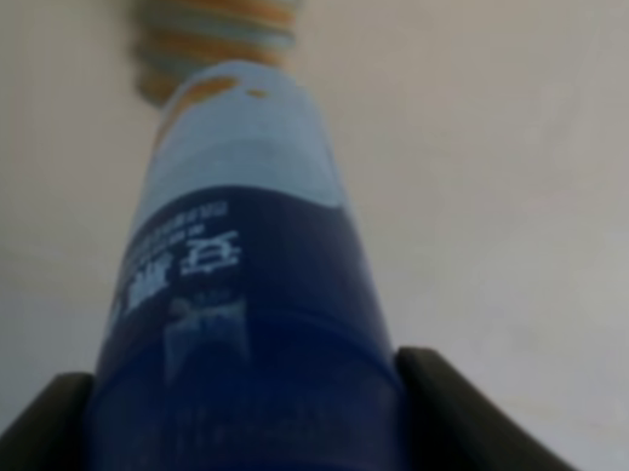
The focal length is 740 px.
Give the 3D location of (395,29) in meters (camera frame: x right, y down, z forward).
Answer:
(0.034, -0.087, 0.316)

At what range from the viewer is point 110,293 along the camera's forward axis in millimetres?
342

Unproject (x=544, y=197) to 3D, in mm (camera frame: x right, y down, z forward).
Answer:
(103, -17, 335)

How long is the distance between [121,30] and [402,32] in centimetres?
11.9

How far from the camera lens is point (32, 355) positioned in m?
0.348

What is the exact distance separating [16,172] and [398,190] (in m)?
0.169

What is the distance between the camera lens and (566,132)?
1.077 feet

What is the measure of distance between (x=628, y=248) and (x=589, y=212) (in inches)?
0.99

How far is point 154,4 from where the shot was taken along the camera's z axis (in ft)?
0.994

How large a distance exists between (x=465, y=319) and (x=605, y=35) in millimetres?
137

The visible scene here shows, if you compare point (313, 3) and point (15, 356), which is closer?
point (313, 3)

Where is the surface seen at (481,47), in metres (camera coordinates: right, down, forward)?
(0.071, -0.080, 0.319)

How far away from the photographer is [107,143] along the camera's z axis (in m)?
0.326

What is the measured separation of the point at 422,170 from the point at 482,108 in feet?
0.121

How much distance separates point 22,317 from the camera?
34.4 centimetres

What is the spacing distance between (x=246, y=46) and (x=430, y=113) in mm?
90

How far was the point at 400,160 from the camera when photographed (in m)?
0.330

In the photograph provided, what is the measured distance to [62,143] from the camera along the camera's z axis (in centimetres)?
32.5

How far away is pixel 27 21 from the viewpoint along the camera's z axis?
12.29 inches
